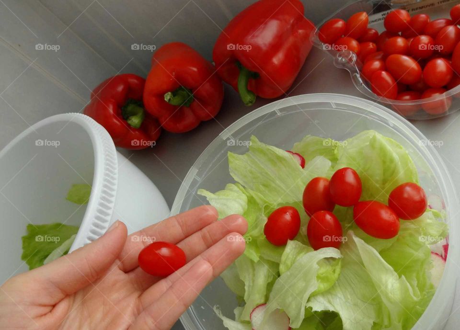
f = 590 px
Who's farther from the camera here, the radish slice seen at column 437, row 268 or the green pepper stem seen at column 244, row 86?
(A) the green pepper stem (B) the radish slice
A
0.2 metres of clearance, enough for the red bell pepper seen at column 182, row 88?
(A) Yes (B) No
A
Measure the green pepper stem seen at column 244, row 86 for me, longest side.
(A) 0.021 metres (B) 0.011 metres (C) 0.073 metres (D) 0.039 metres
D
